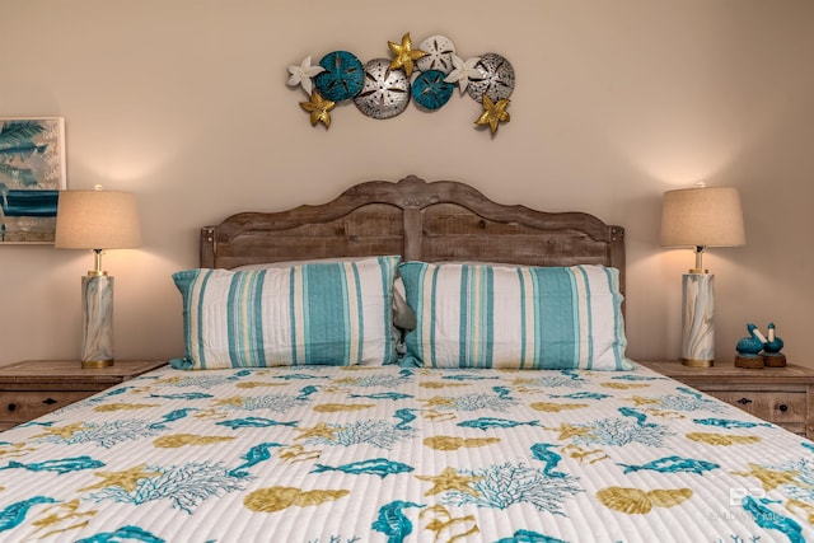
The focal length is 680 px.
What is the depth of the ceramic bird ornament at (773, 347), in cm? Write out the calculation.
Endpoints: (772, 322), (775, 368)
Physical span ≈ 17.5 cm
Apparent span = sqrt((775 - 772)^2 + (368 - 322)^2) = 46 px
Distance = focal length * physical span / apparent span = 680 * 17.5 / 46 = 258.7 cm
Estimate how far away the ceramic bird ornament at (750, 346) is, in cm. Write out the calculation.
Endpoints: (751, 323), (748, 369)
Physical span ≈ 17.5 cm
Apparent span = sqrt((751 - 748)^2 + (369 - 323)^2) = 46 px
Distance = focal length * physical span / apparent span = 680 * 17.5 / 46 = 258.7 cm
